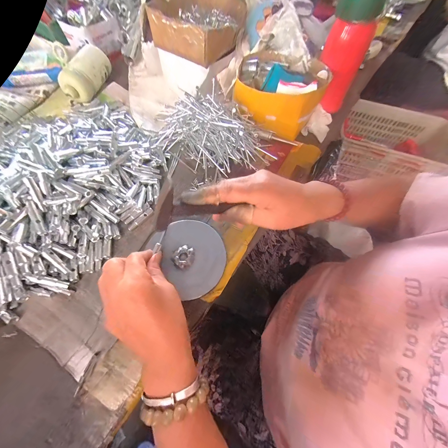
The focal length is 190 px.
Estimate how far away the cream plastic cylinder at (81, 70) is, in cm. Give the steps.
Edge pixels: (103, 52), (66, 95)
Physical size ≈ 13.7 cm
Size in pixels = sqrt((103 - 66)^2 + (95 - 52)^2) = 57 px
Distance from the camera = focal length * physical size / size in pixels = 190 * 13.7 / 57 = 45.7 cm
